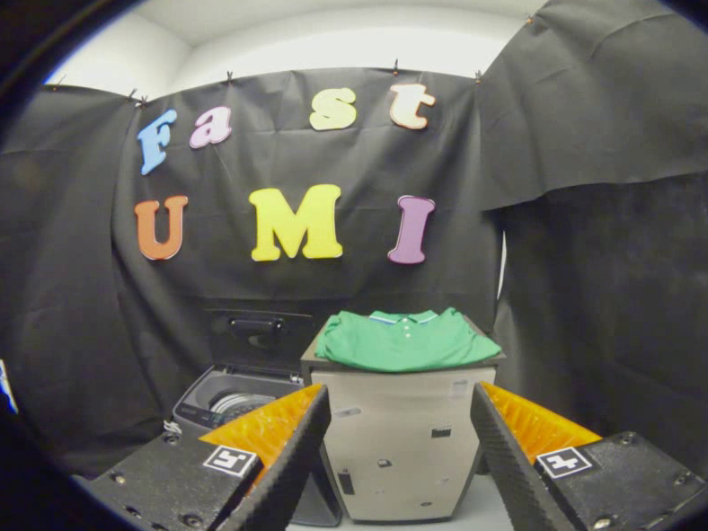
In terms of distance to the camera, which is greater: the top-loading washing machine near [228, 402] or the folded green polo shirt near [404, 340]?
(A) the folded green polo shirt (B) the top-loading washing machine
(B) the top-loading washing machine
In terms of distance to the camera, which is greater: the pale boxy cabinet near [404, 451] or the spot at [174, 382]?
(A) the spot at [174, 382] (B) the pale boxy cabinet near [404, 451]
(A) the spot at [174, 382]
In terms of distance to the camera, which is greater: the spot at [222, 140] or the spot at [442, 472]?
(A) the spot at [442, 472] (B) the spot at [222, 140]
(B) the spot at [222, 140]
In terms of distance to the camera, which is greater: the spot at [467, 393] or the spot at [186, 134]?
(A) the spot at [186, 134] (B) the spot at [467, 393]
(A) the spot at [186, 134]
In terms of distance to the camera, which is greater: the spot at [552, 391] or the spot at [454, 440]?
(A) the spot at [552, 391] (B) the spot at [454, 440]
(A) the spot at [552, 391]
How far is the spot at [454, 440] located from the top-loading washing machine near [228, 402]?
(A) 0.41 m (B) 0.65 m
(B) 0.65 m
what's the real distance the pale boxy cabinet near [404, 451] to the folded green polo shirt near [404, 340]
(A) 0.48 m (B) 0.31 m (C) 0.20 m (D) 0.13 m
(B) 0.31 m
